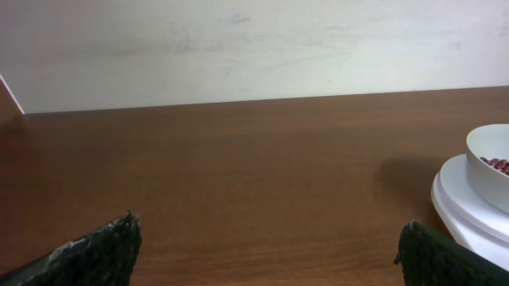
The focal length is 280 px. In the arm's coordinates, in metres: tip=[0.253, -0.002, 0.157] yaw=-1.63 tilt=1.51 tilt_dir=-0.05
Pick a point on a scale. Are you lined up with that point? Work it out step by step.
Scale: at (507, 239)
Where the gripper would land if it went straight down: below the picture
Error right in the picture ~ 0.200 m
Error up in the picture ~ 0.103 m
Picture right, in the arm's axes = (cos(yaw), sin(yaw)) = (cos(-1.63), sin(-1.63)) = (-0.059, -0.998)
Picture up, in the arm's axes = (-sin(yaw), cos(yaw)) = (0.998, -0.059)
Move = error right * picture right + error up * picture up = 0.200 * (-0.059, -0.998) + 0.103 * (0.998, -0.059) = (0.091, -0.206) m
Goal = tip + move = (0.253, -0.002) + (0.091, -0.206) = (0.344, -0.208) m
Distance to move = sqrt(0.091**2 + (-0.206)**2) = 0.225 m
Lined up (within 0.02 m)? 0.225 >= 0.02, so no
